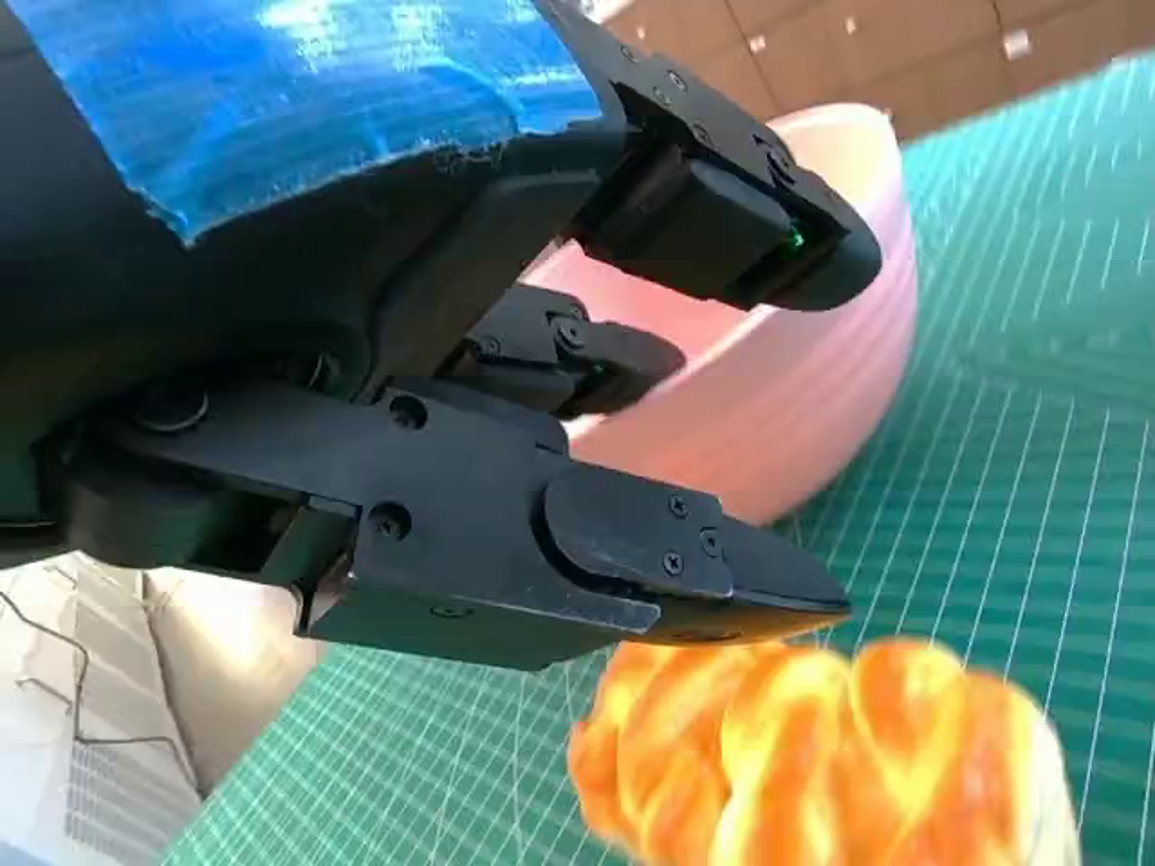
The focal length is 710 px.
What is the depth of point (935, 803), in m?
0.119
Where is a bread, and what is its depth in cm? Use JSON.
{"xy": [813, 760], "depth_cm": 13.8}
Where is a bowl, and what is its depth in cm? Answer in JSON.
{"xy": [813, 379], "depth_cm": 18.2}
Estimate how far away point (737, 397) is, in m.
0.175
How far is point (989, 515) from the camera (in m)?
0.209
